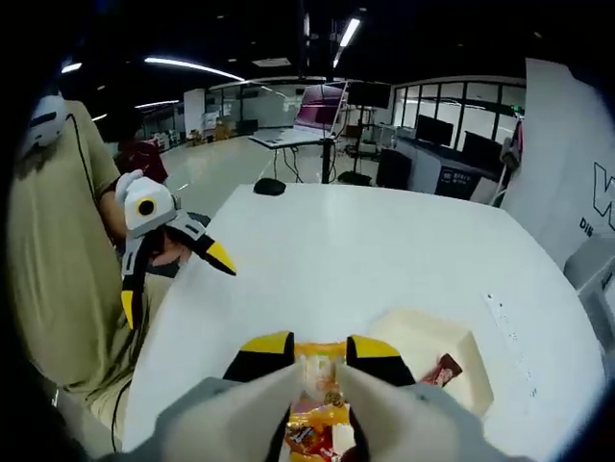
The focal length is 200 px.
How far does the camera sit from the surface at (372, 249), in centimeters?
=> around 38 centimeters
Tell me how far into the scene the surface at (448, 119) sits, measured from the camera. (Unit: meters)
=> around 3.13 meters
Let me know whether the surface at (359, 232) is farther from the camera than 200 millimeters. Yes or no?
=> yes
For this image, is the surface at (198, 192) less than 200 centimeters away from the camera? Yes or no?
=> no
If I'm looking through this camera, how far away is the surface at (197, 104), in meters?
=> around 4.37 meters
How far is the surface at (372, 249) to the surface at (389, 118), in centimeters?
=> around 562 centimeters
